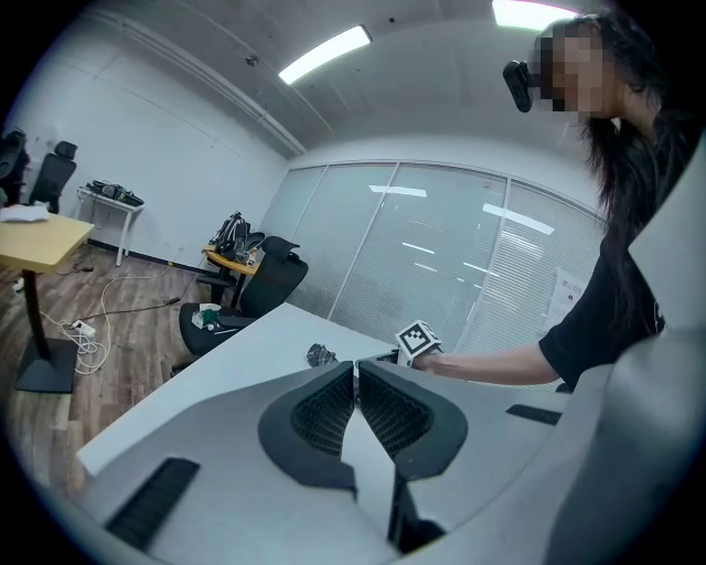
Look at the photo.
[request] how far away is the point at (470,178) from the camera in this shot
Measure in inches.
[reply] approximately 45.1 inches
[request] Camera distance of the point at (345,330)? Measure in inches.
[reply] approximately 37.5 inches
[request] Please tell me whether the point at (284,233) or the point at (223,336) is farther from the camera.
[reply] the point at (284,233)
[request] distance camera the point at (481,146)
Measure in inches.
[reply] approximately 43.7 inches
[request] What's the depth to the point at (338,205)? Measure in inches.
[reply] approximately 69.7 inches
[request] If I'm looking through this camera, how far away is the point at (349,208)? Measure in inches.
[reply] approximately 66.5 inches
